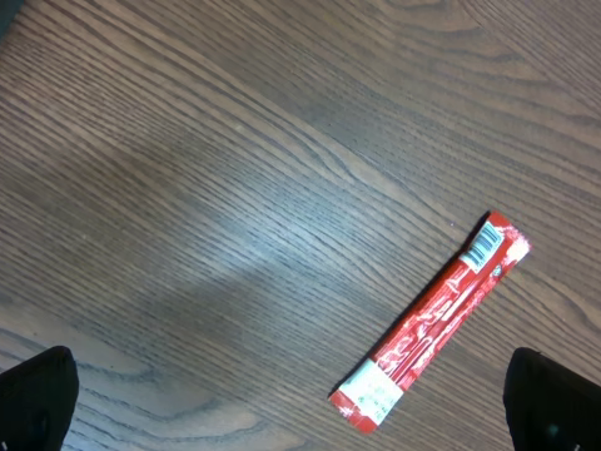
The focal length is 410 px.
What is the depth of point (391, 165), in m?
0.25
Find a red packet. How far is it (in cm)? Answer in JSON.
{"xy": [366, 396], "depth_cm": 23.4}
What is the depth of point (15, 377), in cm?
7.6
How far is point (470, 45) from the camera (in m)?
0.27
